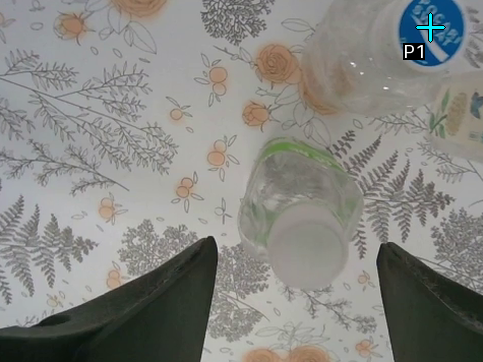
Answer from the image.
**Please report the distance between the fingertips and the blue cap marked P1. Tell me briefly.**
I'd put it at 9.1 cm.

